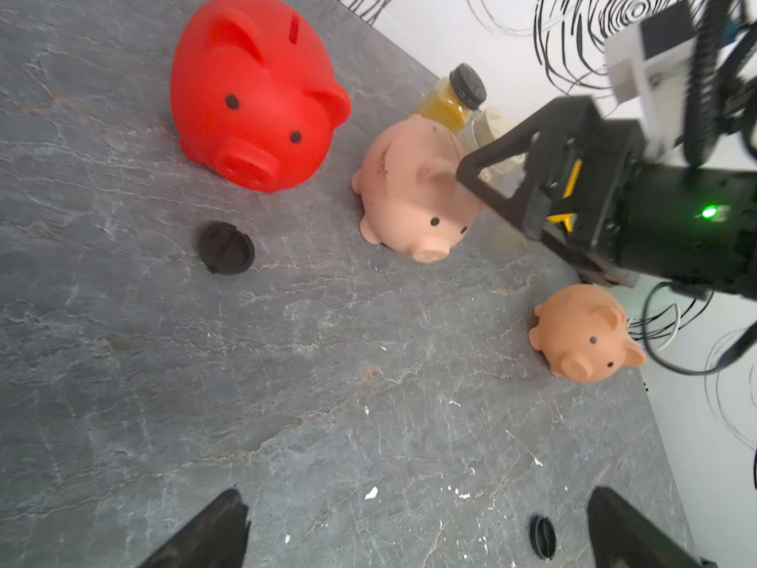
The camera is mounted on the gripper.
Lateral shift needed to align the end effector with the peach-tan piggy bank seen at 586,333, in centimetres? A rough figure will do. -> Right 19 cm.
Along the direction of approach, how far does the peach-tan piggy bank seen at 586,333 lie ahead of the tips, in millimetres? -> 291 mm.
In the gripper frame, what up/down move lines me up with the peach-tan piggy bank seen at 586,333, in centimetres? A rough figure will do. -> Down 15 cm.
